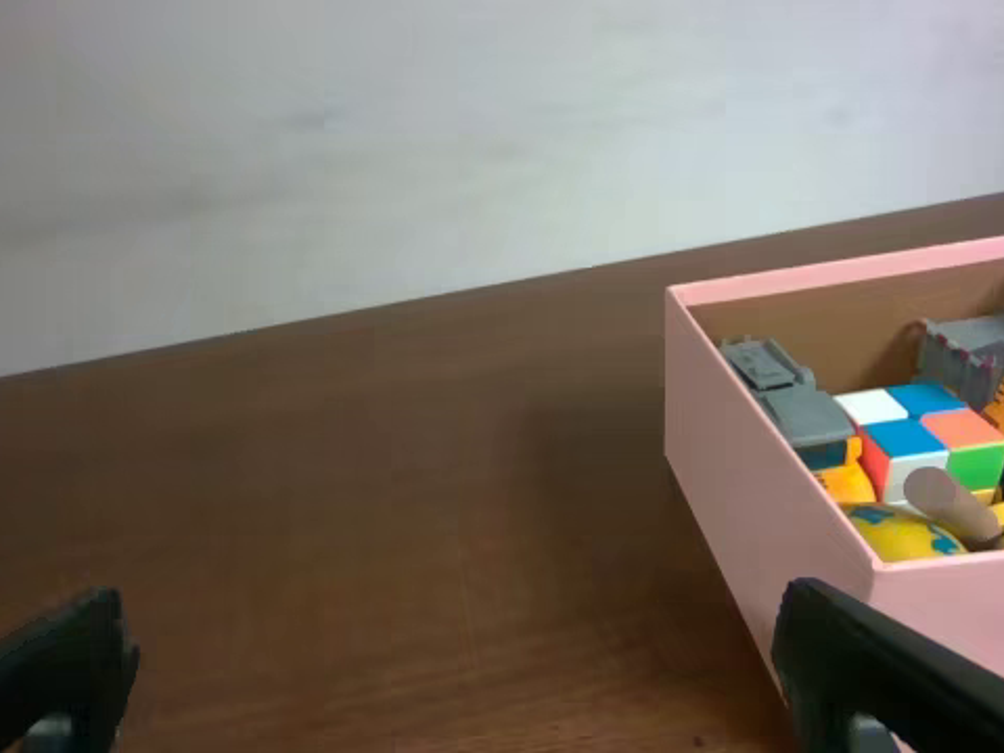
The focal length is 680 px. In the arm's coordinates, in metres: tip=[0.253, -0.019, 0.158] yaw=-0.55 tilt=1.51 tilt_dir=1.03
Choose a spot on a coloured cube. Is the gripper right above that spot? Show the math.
Coloured cube: at (902, 448)
Where the gripper would land: below the picture
Offset right in the picture ≈ 0.170 m
Offset up in the picture ≈ 0.168 m
Picture right, in the arm's axes = (cos(yaw), sin(yaw)) = (cos(-0.55), sin(-0.55)) = (0.853, -0.523)
Picture up, in the arm's axes = (-sin(yaw), cos(yaw)) = (0.523, 0.853)
Move = offset right * picture right + offset up * picture up = 0.170 * (0.853, -0.523) + 0.168 * (0.523, 0.853) = (0.233, 0.054) m
Goal = tip + move = (0.253, -0.019) + (0.233, 0.054) = (0.486, 0.035) m
Length of the move = sqrt(0.233^2 + 0.054^2) = 0.239 m
Lined up (within 0.02 m)? 0.239 >= 0.02, so no
